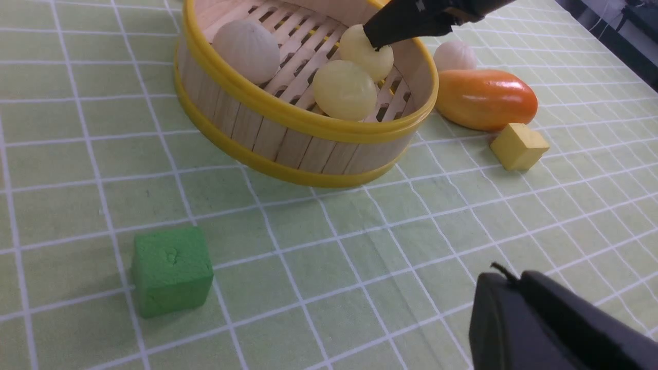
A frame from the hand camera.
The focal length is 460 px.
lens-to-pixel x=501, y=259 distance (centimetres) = 38.1
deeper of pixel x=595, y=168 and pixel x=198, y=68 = pixel x=595, y=168
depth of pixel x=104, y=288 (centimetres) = 25.3
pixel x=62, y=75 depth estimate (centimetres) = 33.5
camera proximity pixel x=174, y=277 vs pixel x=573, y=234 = pixel x=174, y=277
